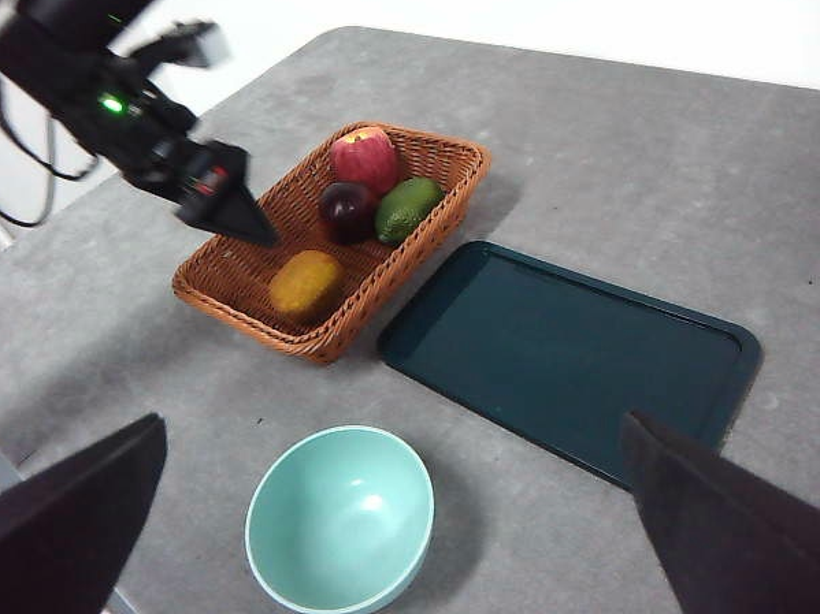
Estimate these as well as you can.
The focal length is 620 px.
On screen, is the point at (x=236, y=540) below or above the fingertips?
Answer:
The point at (x=236, y=540) appears below the fingertips in the 2D image.
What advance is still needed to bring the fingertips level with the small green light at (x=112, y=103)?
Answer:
I'd say 310 mm.
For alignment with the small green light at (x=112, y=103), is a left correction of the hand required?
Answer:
Yes
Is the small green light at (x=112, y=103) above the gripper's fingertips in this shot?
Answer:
Yes.
